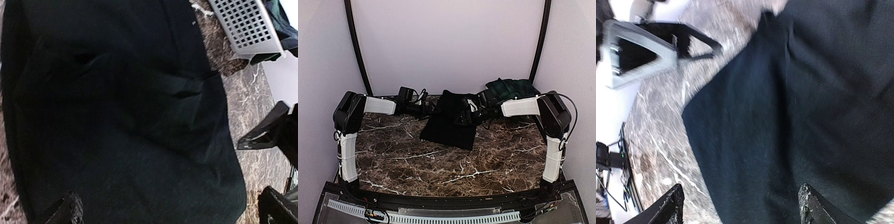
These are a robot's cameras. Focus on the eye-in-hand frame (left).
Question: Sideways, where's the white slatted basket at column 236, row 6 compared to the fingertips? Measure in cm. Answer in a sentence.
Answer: Compared with the fingertips, the white slatted basket at column 236, row 6 sits off to the side by 12.9 cm to the right.

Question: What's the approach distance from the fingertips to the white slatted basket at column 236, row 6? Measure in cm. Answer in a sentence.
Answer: Only counting the approach direction, the white slatted basket at column 236, row 6 is forward of the fingertip plane by 33.7 cm.

